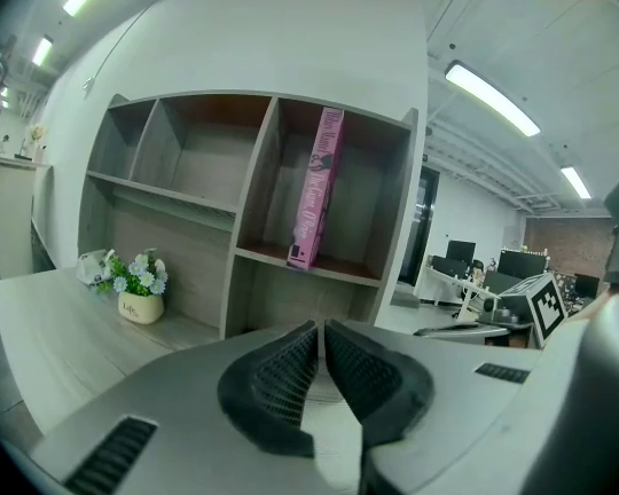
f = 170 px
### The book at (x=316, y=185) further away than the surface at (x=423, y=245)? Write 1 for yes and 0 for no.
0

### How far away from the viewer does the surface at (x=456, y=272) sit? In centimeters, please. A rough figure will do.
223 cm or so.

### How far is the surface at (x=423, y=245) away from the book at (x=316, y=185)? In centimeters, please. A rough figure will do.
Roughly 371 cm.

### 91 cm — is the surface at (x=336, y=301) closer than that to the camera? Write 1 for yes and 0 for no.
1

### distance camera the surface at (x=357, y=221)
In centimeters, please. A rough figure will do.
The camera is 39 cm from the surface at (x=357, y=221).

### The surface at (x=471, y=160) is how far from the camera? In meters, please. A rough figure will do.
The surface at (x=471, y=160) sits about 2.14 m away.

